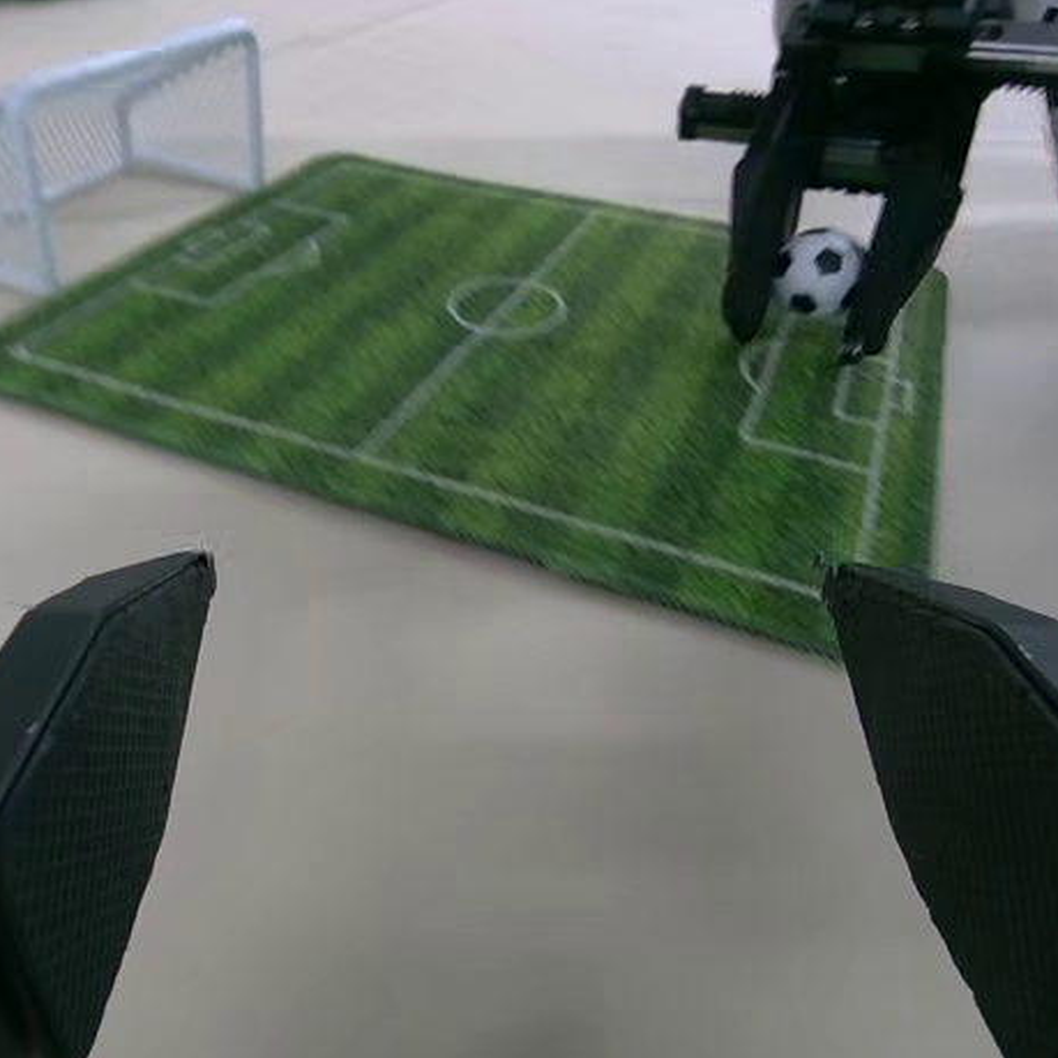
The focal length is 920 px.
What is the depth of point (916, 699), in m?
0.084
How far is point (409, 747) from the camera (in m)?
0.143
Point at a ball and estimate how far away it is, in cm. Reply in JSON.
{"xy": [817, 270], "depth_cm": 23.5}
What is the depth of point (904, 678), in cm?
8.6
